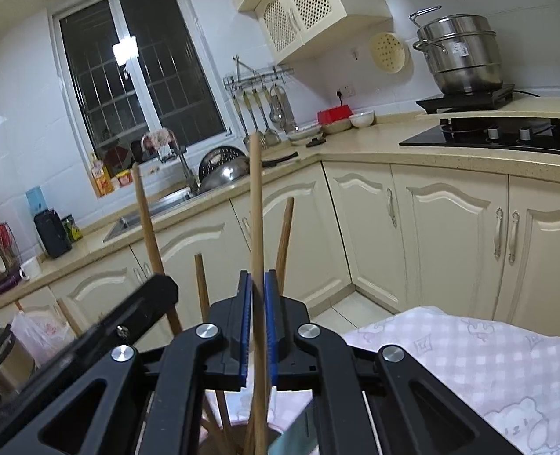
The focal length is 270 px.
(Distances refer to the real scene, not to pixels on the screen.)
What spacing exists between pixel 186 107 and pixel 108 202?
2.402ft

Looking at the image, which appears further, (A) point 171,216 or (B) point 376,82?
(B) point 376,82

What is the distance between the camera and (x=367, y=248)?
1.120 m

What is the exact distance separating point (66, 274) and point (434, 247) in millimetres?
1316

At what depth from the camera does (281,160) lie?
1.121 meters

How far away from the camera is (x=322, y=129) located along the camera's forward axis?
60.46 inches

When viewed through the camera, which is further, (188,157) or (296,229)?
(188,157)

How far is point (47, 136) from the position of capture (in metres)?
1.042

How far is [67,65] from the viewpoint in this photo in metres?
1.035

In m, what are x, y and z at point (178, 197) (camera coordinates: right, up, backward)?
(-0.515, 0.149, -1.308)

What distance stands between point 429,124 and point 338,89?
823mm

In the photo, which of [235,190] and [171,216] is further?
[235,190]

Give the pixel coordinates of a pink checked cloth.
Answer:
(476, 379)

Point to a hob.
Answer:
(520, 137)

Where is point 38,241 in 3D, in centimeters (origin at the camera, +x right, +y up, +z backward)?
(-130.7, -10.6, -104.3)

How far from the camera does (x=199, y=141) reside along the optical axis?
1532mm

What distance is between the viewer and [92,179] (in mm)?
1246

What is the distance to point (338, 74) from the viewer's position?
1.494 metres

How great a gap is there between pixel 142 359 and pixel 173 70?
1728 mm
